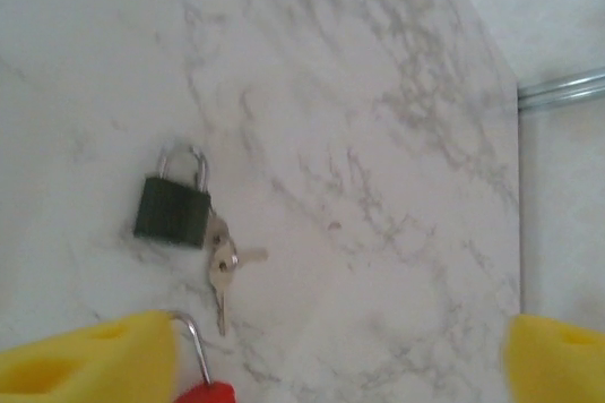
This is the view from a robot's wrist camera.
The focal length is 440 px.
Suppose the dark padlock gets nudged to the right in the picture; would it end up more centred?
yes

If the image were rotated 180 degrees, which side would the dark padlock be on, left or right?
right

